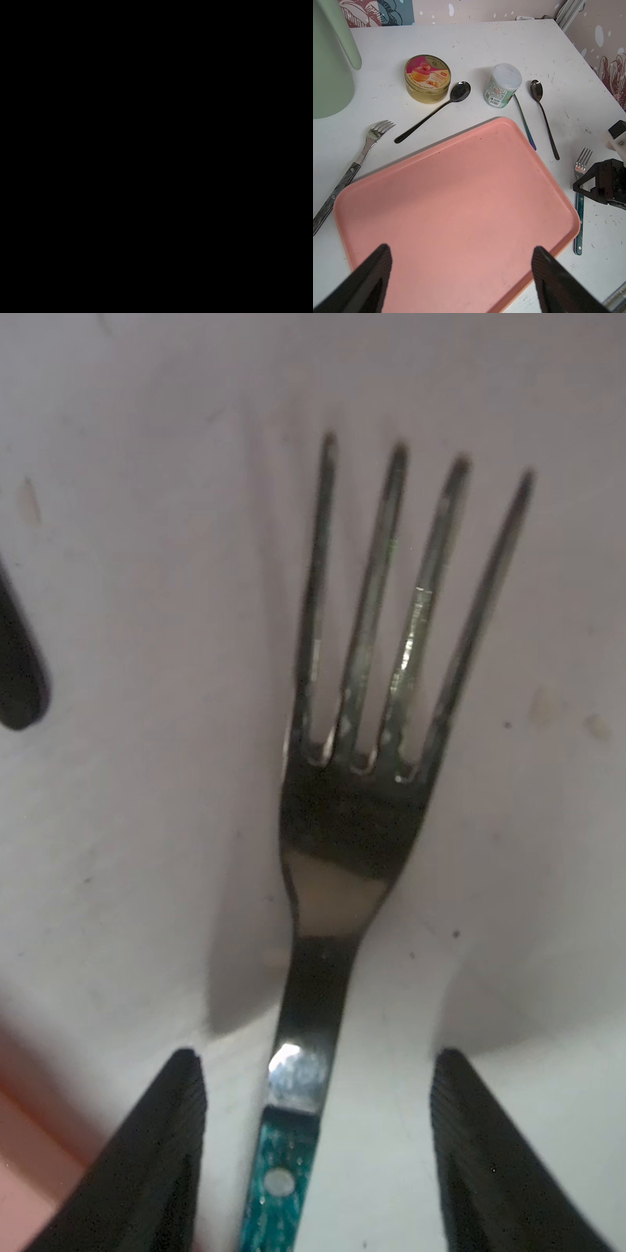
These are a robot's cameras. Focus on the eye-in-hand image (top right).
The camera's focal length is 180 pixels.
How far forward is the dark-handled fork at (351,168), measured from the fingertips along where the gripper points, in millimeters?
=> About 187 millimeters
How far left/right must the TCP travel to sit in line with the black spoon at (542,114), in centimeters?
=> 20.7 centimeters right
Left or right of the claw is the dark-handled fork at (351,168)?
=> Left
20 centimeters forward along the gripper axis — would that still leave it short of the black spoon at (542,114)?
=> Yes
